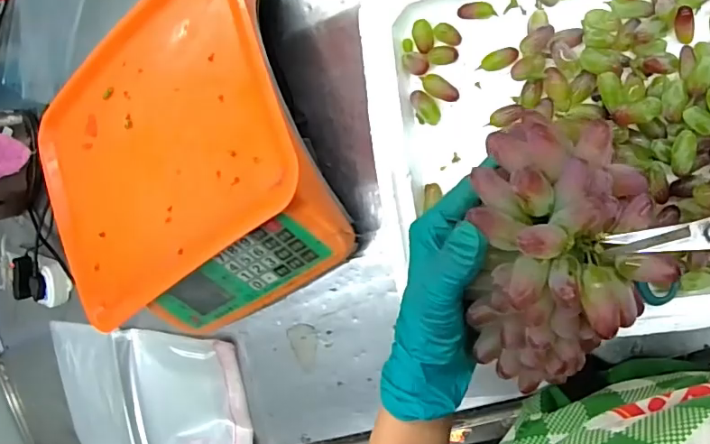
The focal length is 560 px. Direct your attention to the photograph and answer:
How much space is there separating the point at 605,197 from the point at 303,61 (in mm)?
357

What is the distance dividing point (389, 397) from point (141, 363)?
17.43 inches

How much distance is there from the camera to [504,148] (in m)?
0.254

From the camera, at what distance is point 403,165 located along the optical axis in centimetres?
42.9

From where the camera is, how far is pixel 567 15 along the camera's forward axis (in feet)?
1.239

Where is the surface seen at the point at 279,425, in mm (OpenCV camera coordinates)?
(-94, 213, 581)

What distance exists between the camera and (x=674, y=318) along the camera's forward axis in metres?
0.342

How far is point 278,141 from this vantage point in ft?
1.272

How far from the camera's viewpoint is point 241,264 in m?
0.489

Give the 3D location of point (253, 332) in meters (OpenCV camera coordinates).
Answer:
(-0.112, 0.109, 0.577)

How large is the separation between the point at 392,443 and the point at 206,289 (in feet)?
0.874

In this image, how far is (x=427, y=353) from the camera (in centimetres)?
30.1

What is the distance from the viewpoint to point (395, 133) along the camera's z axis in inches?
16.75

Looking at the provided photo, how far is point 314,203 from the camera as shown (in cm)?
44.4

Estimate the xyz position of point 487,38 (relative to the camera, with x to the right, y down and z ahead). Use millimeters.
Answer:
(94, -146, 414)

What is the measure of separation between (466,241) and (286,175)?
0.185m
